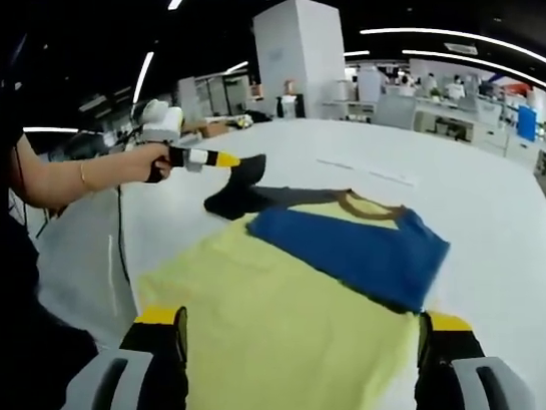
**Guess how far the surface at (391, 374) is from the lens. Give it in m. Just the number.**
0.128

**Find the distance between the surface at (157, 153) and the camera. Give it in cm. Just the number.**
30.1

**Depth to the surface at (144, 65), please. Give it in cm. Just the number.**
344.3

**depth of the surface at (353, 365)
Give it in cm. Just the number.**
15.0

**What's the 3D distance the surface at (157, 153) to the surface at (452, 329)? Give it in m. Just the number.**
0.387

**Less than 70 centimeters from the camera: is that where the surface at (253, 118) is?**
nope

